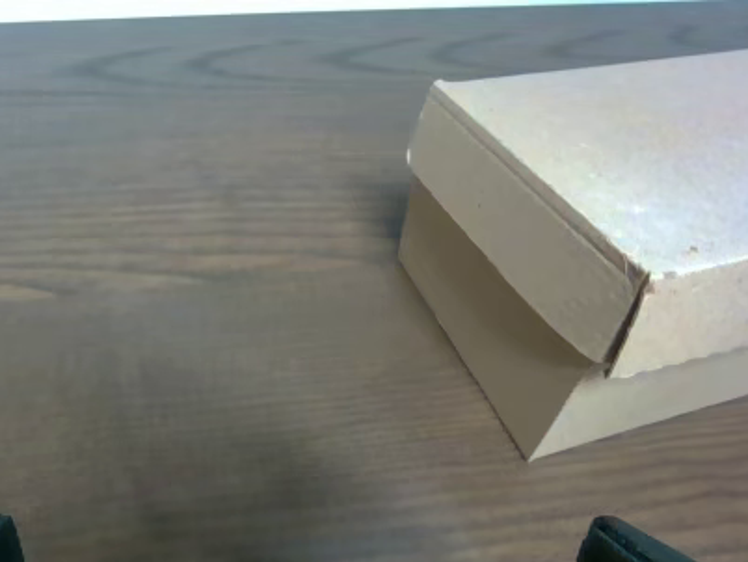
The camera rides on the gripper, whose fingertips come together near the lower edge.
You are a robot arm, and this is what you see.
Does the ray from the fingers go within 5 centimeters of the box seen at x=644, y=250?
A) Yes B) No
B) No
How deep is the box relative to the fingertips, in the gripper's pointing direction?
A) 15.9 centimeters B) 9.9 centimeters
B) 9.9 centimeters
